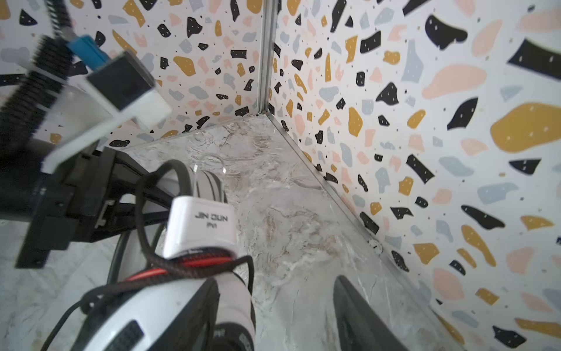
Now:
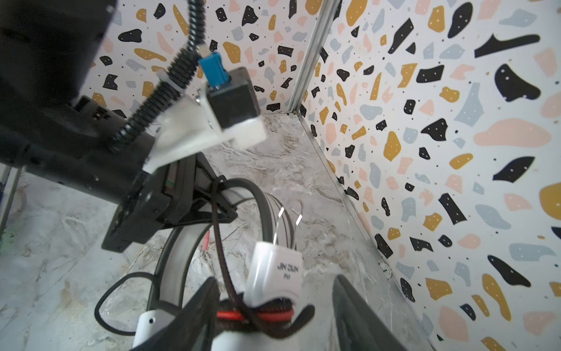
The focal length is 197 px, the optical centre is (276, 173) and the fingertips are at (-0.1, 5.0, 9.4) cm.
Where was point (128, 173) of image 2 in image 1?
[26, 182]
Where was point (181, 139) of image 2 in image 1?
[80, 133]
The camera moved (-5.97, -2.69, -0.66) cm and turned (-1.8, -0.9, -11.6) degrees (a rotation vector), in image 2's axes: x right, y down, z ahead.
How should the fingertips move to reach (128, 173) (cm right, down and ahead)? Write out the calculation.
In image 1: (26, 182)
Lens distortion: small
Corrected for the turn = (26, 182) rotated by (1.8, 0.9, 11.6) degrees = (37, 126)
Parallax in x = 37 - 128 = -91 px
Pixels from centre = 37 - 276 = -239 px
Depth = (focal length · move right - pixels from centre · move ahead) / parallax = (197 · (-5.97) - (-239) · (-0.66)) / (-91) = (-1176.09 - 157.74) / (-91) = -1333.83 / (-91) = 14.7 cm
Right of the camera = (x - centre x) · depth / focal length = (128 - 276) · 14.7 / 197 = -11.0 cm
Down from the camera = (y - centre y) · depth / focal length = (173 - 173) · 14.7 / 197 = 0.0 cm
From the fingertips = (right, down, depth) - fingertips = (-11.0, 0.0, 14.7) - (-0.1, 5.0, 9.4) = (-10.9, -5.0, 5.3) cm
Between the fingers? no
